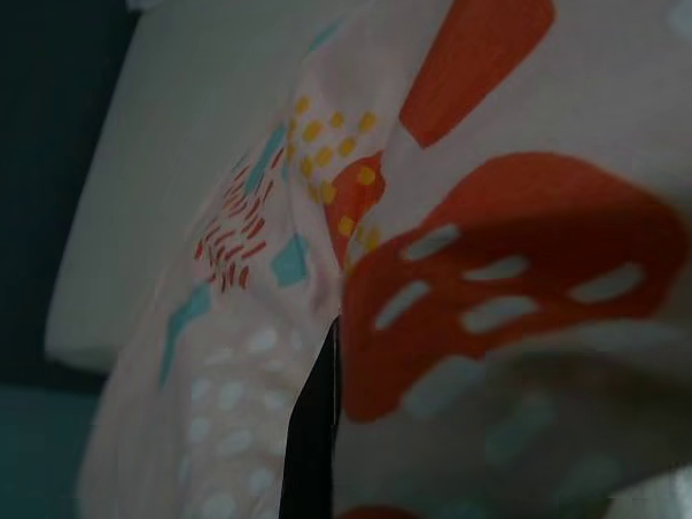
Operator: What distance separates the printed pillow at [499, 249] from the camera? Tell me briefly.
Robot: The printed pillow at [499, 249] is at a depth of 0.073 m.
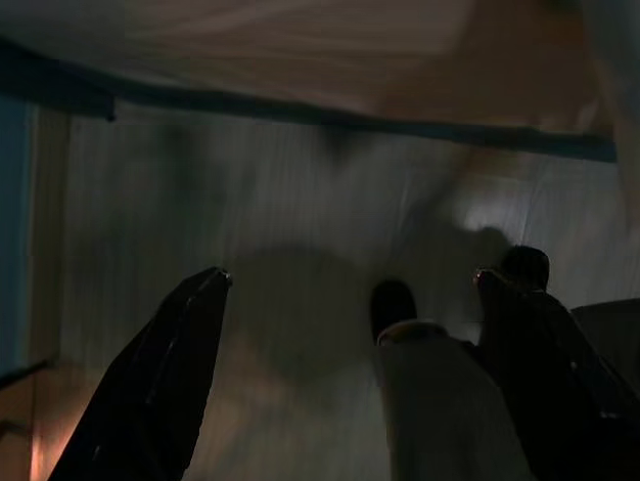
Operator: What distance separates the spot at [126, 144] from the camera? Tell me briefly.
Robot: The spot at [126, 144] is at a depth of 0.652 m.
